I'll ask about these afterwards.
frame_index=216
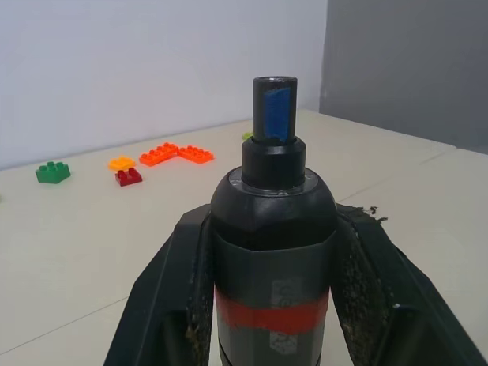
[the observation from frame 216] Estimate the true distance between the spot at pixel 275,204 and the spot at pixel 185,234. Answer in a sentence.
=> The distance is about 2.3 cm.
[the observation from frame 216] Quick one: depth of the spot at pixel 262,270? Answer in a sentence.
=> It's about 7.3 cm away.
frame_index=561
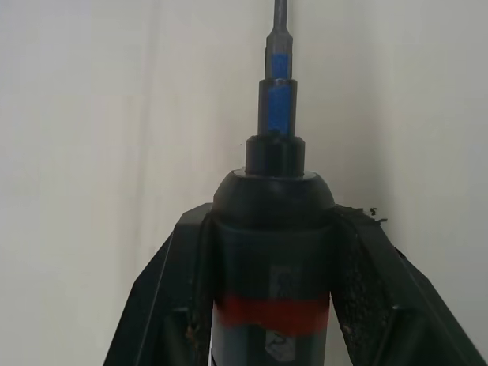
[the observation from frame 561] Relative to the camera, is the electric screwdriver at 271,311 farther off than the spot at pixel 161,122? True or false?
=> false
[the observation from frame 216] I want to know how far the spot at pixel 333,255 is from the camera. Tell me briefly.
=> 8.0 cm or so.
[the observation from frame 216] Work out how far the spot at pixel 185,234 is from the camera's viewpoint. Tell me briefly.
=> About 7.5 cm from the camera.
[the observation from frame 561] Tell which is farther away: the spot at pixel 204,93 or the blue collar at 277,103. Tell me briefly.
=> the spot at pixel 204,93
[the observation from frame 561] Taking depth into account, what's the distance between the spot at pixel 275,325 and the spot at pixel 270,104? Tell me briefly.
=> Close to 5.5 cm.
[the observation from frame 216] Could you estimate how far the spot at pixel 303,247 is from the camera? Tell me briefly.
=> 7.3 cm, roughly.
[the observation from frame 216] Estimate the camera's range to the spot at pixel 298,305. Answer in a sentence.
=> The camera is 7.8 cm from the spot at pixel 298,305.
